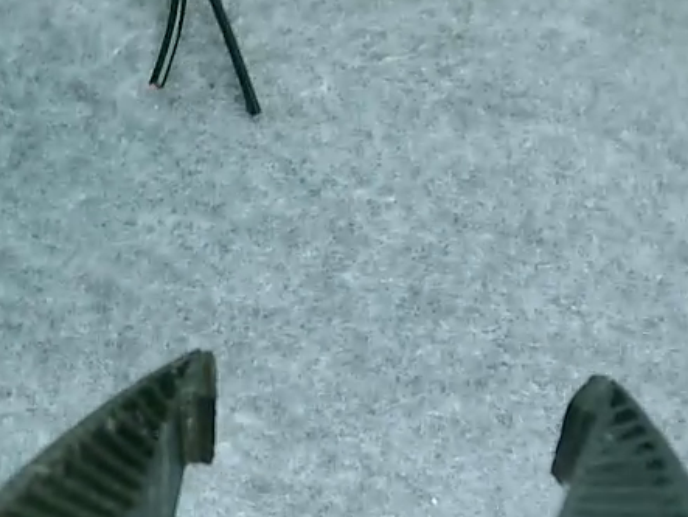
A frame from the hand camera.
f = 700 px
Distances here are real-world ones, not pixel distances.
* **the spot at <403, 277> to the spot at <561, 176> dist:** 6.7 cm.
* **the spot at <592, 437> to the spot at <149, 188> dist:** 16.7 cm.
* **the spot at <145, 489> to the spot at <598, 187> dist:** 21.0 cm.
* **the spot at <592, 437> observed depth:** 10.7 cm.
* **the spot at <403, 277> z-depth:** 24.4 cm.
